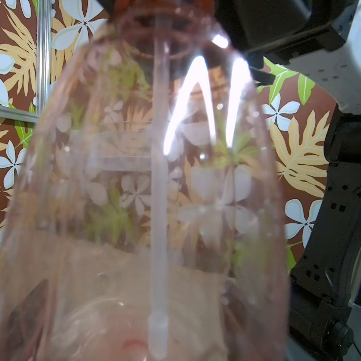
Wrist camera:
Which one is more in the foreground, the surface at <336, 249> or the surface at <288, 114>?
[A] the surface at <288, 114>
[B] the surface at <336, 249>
B

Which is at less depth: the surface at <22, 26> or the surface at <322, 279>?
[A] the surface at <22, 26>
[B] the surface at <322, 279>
B

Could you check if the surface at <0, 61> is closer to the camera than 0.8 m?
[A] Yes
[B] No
A

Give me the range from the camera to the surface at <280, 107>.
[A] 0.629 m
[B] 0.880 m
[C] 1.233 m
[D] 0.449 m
A

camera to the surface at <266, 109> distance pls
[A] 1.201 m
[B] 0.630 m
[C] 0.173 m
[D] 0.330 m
B

